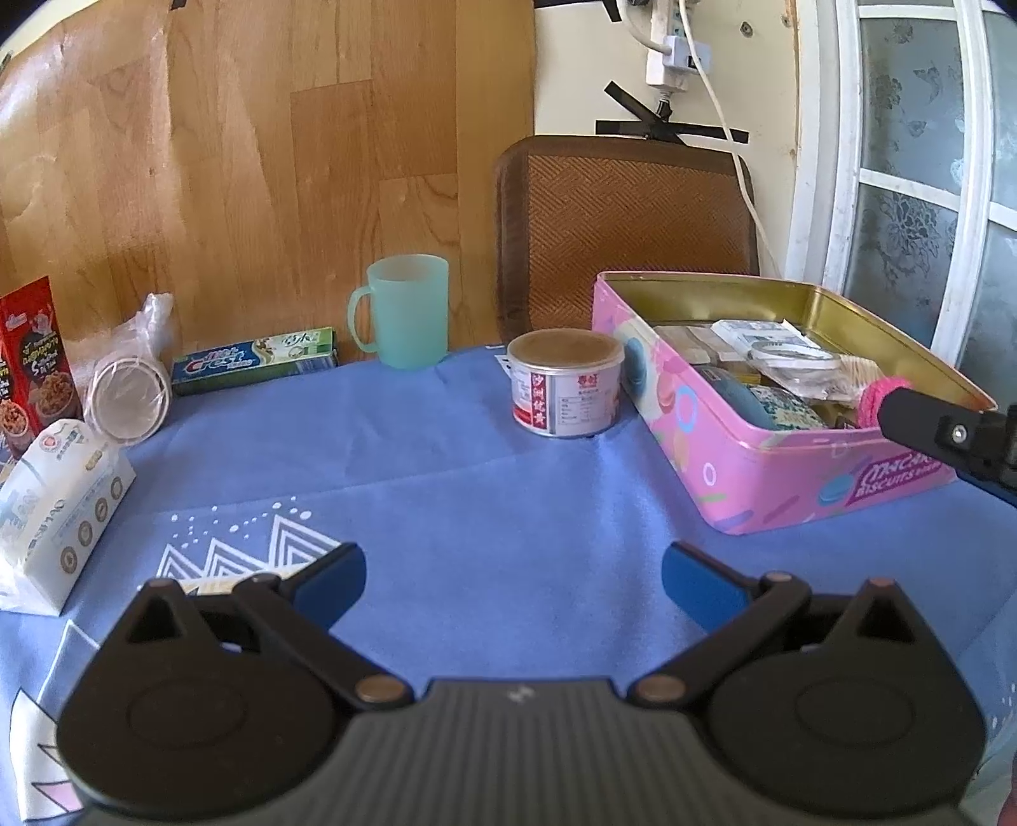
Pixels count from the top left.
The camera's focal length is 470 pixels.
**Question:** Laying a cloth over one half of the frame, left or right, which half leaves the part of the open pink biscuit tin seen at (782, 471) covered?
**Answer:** right

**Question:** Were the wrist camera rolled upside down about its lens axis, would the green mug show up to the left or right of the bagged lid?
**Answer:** left

